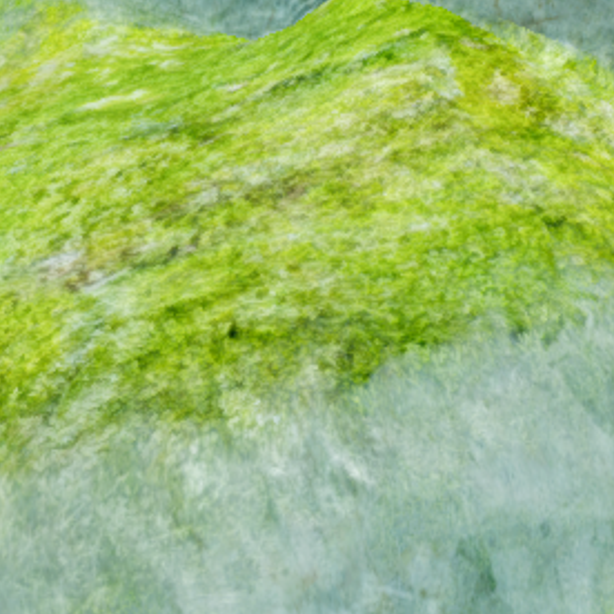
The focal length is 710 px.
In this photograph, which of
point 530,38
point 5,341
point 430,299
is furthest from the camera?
point 530,38

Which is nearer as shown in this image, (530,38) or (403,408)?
(403,408)

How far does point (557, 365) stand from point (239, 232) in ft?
2.57

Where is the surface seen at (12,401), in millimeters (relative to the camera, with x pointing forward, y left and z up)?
(1346, 530, -178)

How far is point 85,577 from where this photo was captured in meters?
1.13

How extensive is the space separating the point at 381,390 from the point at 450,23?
1964 millimetres

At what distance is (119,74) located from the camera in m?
3.44

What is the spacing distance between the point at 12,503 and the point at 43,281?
603mm

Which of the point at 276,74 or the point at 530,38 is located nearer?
the point at 530,38

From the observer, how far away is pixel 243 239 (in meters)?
1.64

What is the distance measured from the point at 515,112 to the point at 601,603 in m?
1.43

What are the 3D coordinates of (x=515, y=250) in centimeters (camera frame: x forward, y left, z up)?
(148, -44, 12)

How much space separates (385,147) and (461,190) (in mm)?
340

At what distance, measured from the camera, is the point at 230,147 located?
7.08ft

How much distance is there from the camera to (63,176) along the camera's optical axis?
2241mm

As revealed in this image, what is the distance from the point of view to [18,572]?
1.15 meters

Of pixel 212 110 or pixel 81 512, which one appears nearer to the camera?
pixel 81 512

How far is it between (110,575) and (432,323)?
70 centimetres

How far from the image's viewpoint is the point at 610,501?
4.00ft

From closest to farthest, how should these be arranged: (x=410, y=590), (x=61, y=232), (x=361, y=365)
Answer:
1. (x=410, y=590)
2. (x=361, y=365)
3. (x=61, y=232)

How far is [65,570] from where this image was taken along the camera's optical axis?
114 centimetres

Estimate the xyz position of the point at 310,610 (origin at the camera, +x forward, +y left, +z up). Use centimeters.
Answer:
(110, -1, -48)

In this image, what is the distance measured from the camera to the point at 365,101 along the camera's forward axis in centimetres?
222
